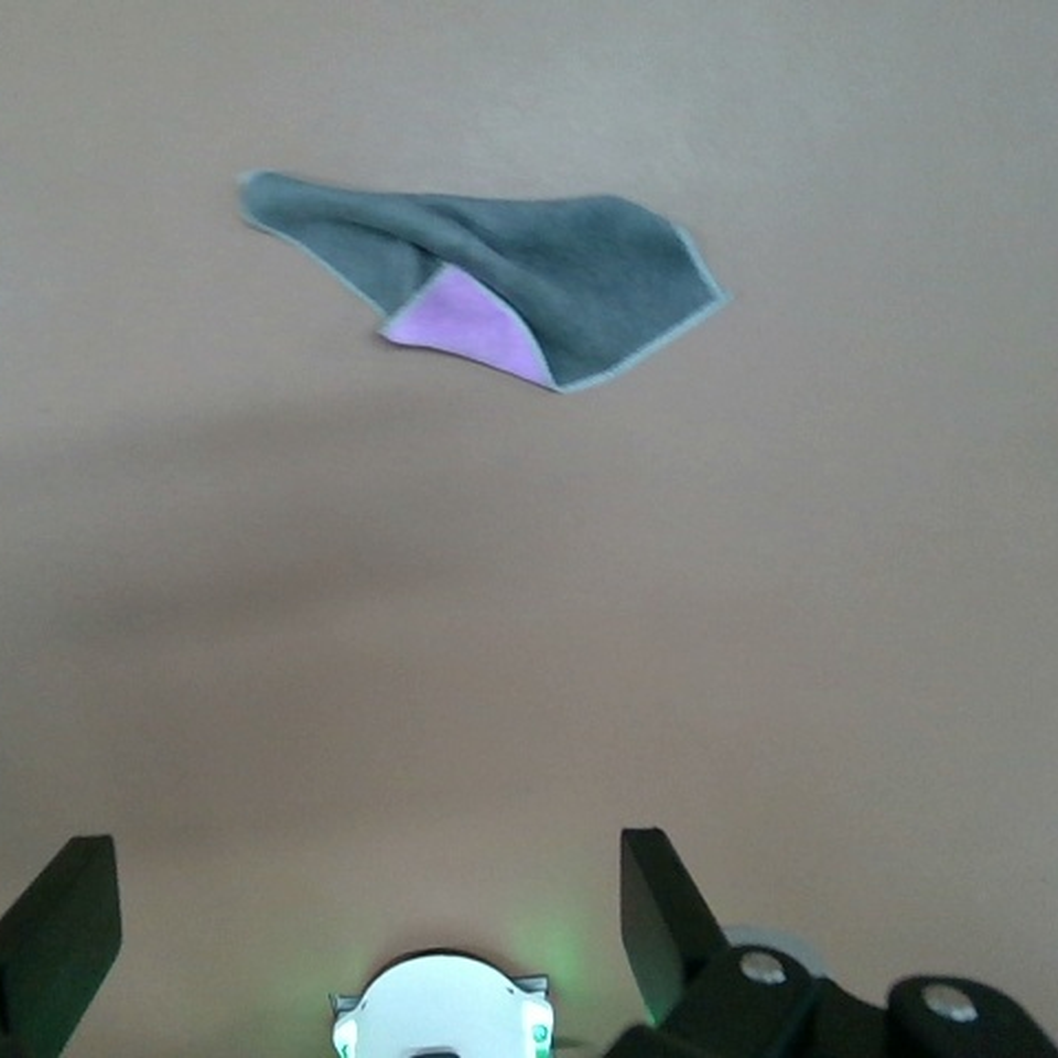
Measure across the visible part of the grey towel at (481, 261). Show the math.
Real size ≈ 9.8 cm
Endpoints: (475, 358), (486, 200)
Apparent size = √((486 - 475)² + (358 - 200)²) = 158 px
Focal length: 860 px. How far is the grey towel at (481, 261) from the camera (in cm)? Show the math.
Depth = focal length · real size / apparent size = 860 · 9.8 / 158 = 53.3 cm
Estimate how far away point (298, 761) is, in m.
0.658
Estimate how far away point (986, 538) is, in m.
0.597
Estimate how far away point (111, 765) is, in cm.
66.1
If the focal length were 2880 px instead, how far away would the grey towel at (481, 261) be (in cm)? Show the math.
Depth = focal length · real size / apparent size = 2880 · 9.8 / 158 = 178.6 cm
